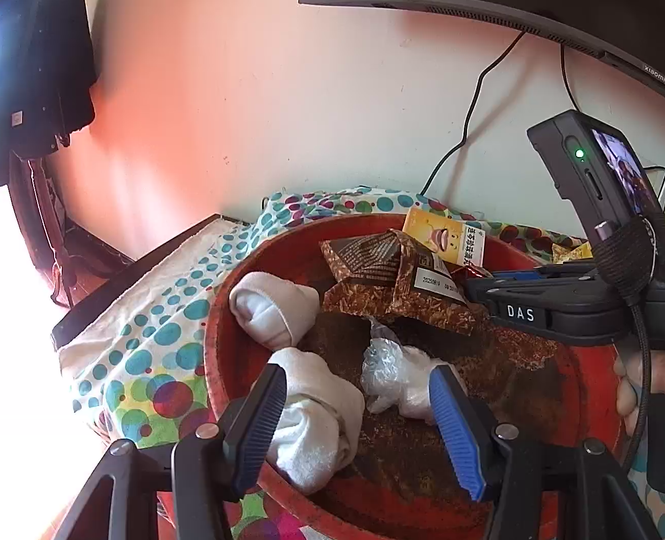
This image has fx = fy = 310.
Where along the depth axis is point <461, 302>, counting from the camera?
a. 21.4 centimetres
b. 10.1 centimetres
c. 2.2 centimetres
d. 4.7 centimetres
a. 21.4 centimetres
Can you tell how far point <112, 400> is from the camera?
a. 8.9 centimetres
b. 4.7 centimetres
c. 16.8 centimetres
c. 16.8 centimetres
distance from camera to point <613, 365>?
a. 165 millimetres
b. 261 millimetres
a. 165 millimetres
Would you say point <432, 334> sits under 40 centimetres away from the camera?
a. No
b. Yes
b. Yes
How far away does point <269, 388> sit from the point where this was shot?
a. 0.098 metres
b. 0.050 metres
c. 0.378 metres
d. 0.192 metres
a. 0.098 metres
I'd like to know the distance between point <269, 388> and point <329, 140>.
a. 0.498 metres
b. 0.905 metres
a. 0.498 metres
